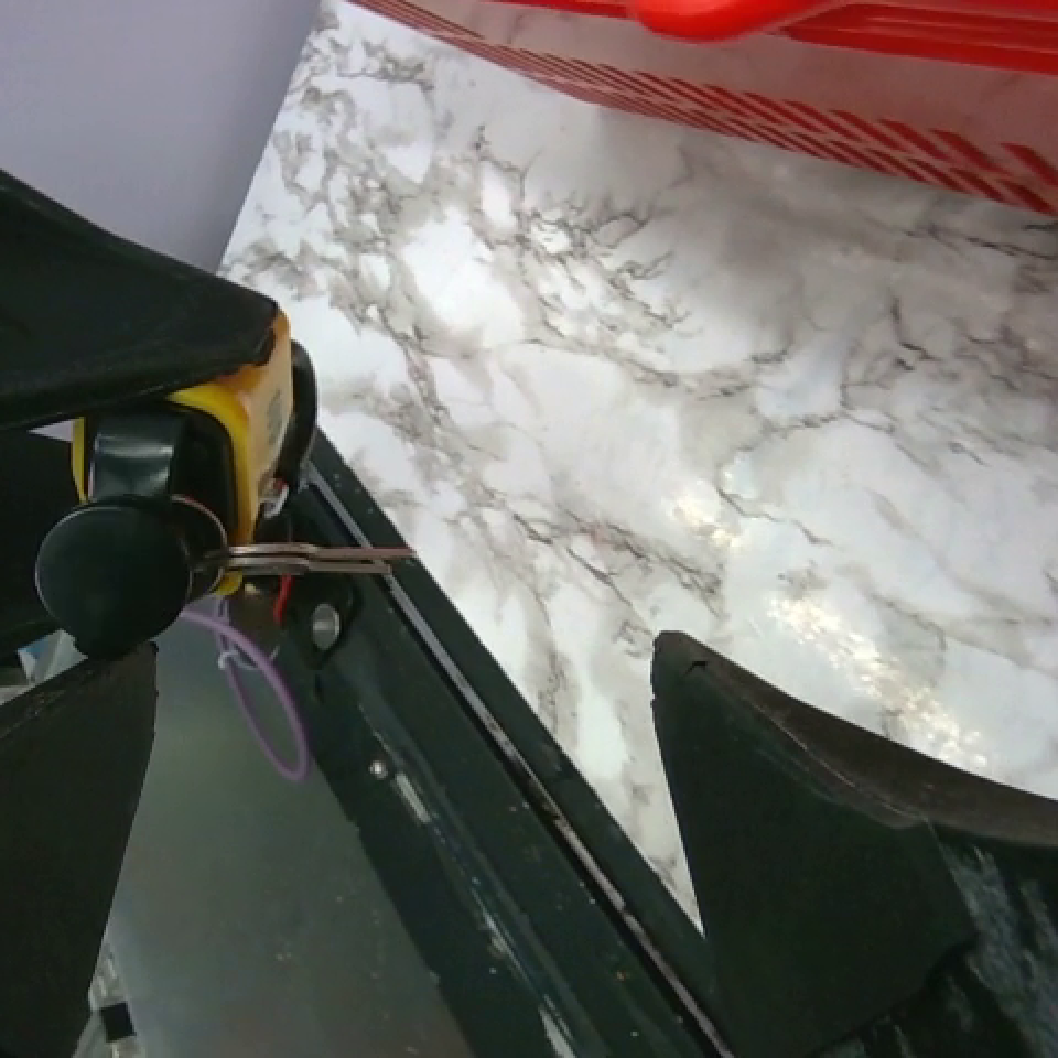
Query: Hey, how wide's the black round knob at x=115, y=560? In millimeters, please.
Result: Roughly 23 mm.
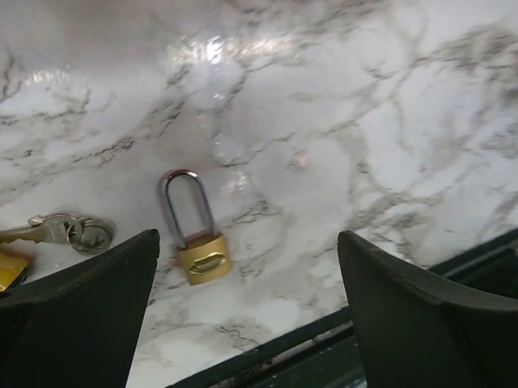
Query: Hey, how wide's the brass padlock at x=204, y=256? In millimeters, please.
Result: Roughly 24 mm.
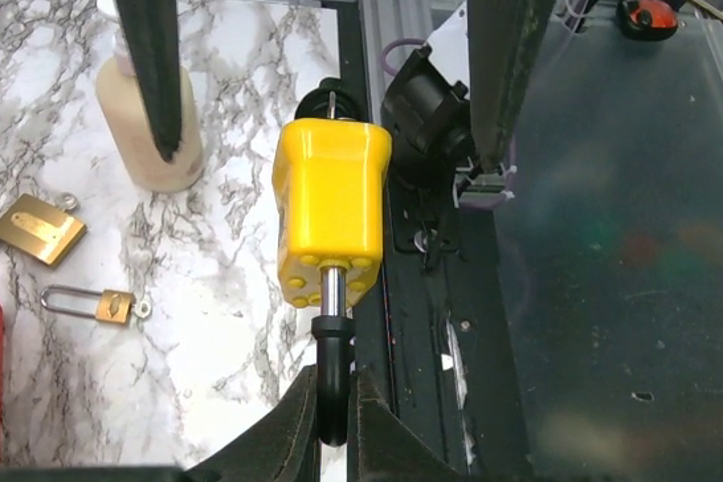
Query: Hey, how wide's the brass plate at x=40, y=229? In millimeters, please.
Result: Roughly 48 mm.
